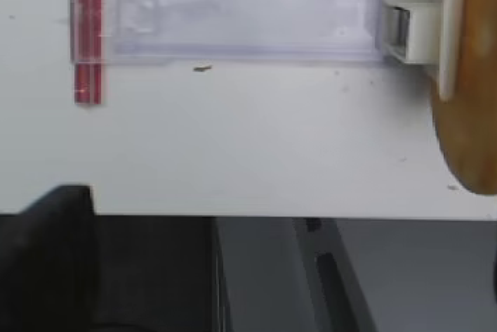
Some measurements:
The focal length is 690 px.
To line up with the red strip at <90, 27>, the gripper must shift left.
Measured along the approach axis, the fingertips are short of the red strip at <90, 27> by 15.5 centimetres.
